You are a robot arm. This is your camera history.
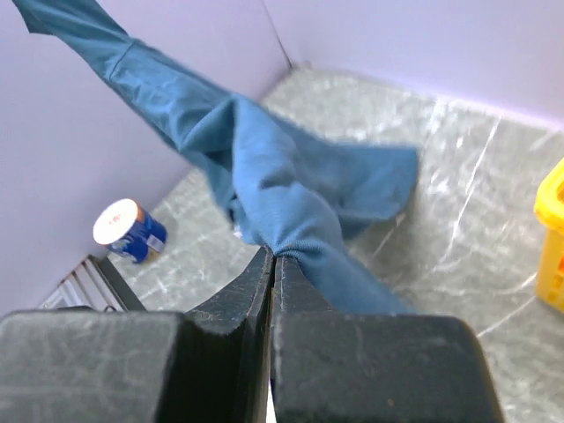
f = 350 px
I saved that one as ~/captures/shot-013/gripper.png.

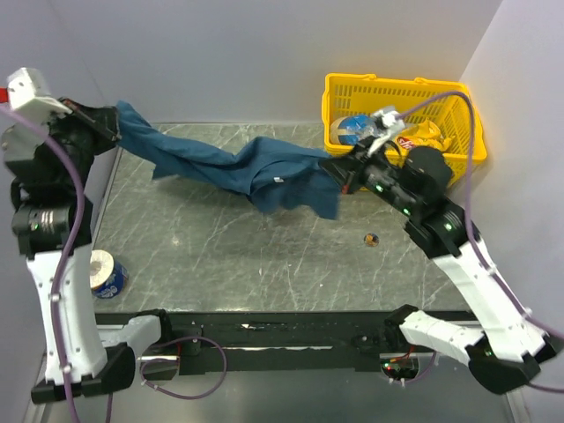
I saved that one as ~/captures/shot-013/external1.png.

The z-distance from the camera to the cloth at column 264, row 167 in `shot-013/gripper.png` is 18.3 cm.
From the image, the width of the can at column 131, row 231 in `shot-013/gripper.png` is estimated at 13.6 cm.
